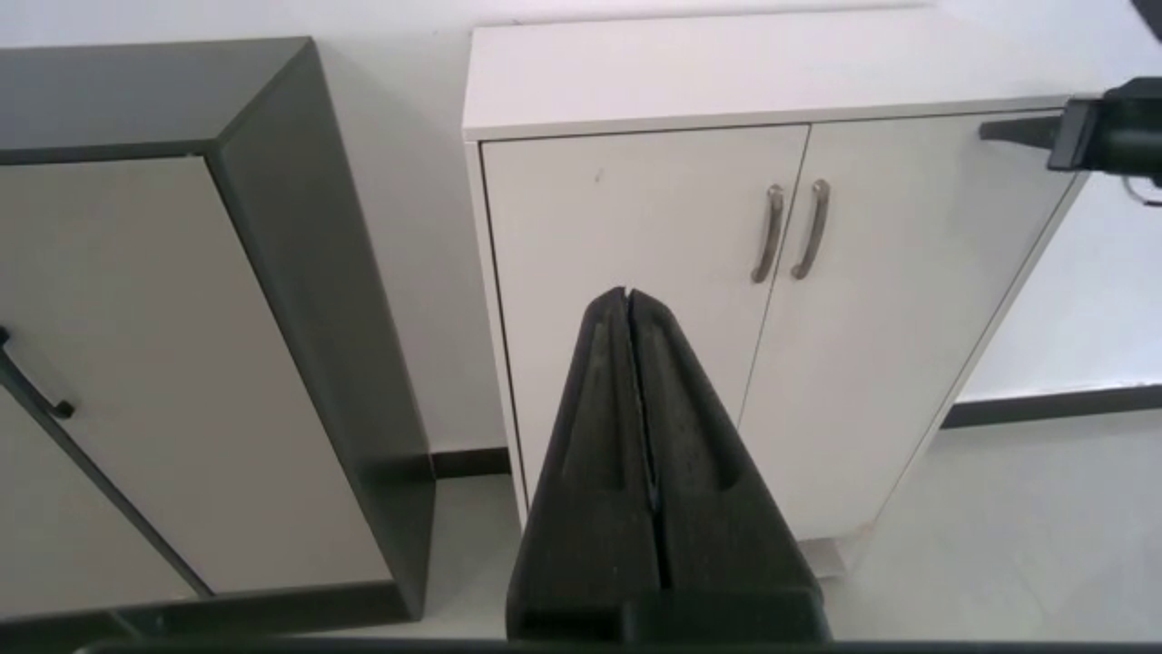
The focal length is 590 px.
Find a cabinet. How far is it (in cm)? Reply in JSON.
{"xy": [763, 109], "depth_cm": 44.6}
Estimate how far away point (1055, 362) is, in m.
1.119
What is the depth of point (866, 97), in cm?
47.0
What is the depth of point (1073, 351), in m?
1.099
